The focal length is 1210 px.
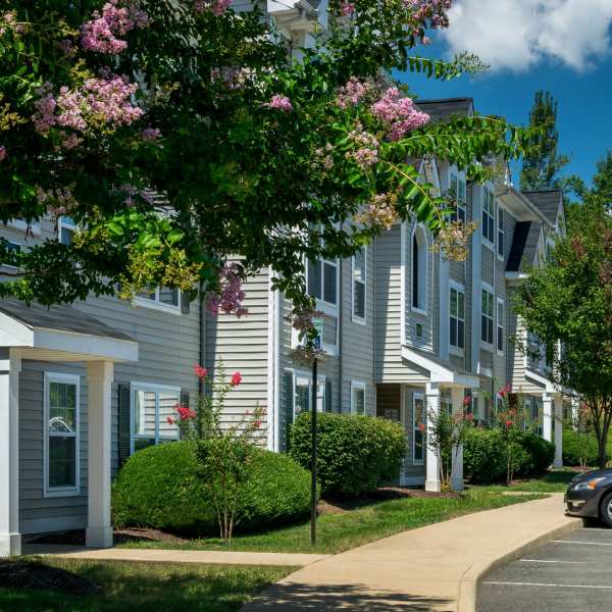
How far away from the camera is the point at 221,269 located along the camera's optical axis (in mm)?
9570

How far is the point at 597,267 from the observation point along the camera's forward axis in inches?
1267

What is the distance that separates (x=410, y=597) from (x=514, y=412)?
22.1 meters

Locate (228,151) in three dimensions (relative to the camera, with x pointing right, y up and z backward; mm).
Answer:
(-500, 1003, -7859)

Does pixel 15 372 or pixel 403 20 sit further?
pixel 15 372

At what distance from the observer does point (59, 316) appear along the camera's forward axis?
16.1 meters

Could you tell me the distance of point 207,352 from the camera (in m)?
23.2

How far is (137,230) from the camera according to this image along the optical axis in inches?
299

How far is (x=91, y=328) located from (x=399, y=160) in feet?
27.8

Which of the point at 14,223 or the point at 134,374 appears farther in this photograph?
the point at 134,374

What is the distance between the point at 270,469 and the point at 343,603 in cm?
813

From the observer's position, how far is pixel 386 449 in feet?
80.4

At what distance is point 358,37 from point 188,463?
978cm

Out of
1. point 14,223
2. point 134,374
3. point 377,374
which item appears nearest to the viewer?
point 14,223

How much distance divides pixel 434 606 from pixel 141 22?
5731 millimetres

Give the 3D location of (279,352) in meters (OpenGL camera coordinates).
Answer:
(-0.49, -0.88, -22.92)

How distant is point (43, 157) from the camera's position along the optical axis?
7969 mm

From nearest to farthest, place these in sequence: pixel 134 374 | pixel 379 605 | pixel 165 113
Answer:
pixel 165 113
pixel 379 605
pixel 134 374

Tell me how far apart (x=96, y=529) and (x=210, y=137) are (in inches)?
364

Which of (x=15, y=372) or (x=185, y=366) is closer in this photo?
(x=15, y=372)

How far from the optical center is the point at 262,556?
14.6 meters

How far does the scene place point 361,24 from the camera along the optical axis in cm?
945

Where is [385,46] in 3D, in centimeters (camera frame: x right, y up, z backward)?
(59, 194, -902)
